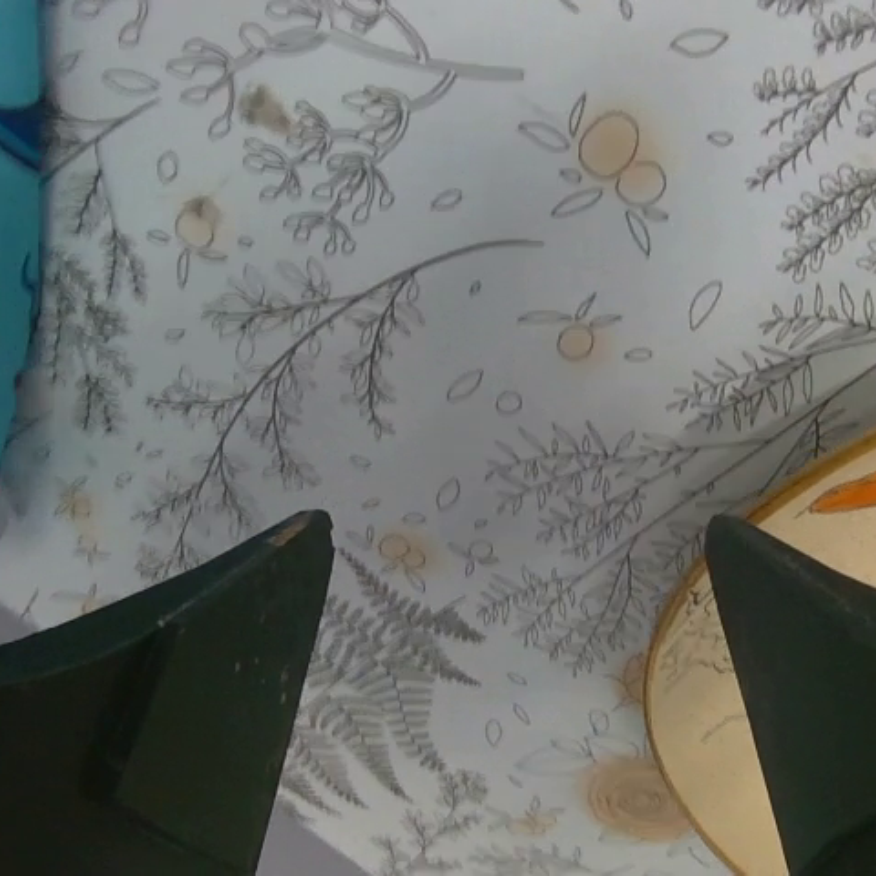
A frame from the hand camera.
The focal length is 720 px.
Drag the blue patterned cloth at <0, 72> horizontally toward the nearest side edge of the frame. Which of its sides is at the back, right or left?

Right.

For a grab at the centre of this view, which way should the robot correct to get the blue patterned cloth at <0, 72>, right or left?

Left.

